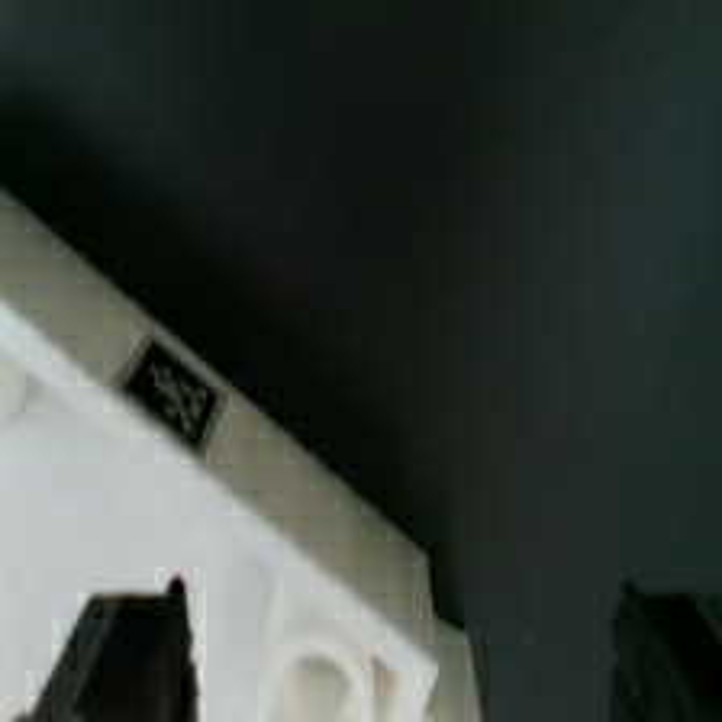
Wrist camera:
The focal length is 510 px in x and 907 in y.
how far apart the surface at x=423, y=275 and the surface at x=20, y=630
Use centimeters. Number only. -> 14.8
Please determine how far apart the surface at x=572, y=430 and the surface at x=507, y=91 are. Use centimeters. Number only. -> 6.3
How far back from the lens is the surface at x=507, y=91 (centimeters)? Number only. -> 14.2
